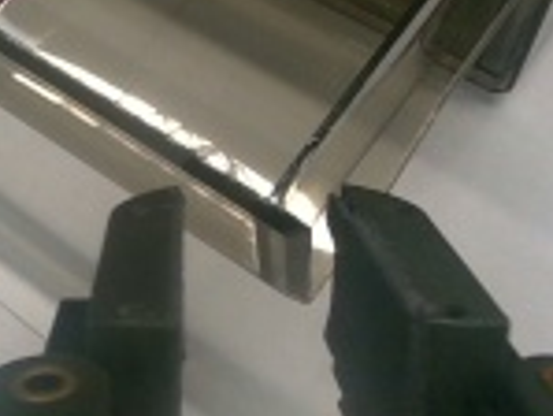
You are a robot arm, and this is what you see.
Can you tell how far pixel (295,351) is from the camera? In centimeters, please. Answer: It's roughly 15.1 centimeters from the lens.
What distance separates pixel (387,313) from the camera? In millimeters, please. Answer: Depth: 82 millimeters.
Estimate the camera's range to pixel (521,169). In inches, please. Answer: Estimated at 6.7 inches.
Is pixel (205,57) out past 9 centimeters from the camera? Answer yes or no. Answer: Yes.
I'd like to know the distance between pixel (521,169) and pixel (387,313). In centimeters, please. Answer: 9.7 centimeters or so.
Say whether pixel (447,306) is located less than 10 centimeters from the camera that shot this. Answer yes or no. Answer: Yes.
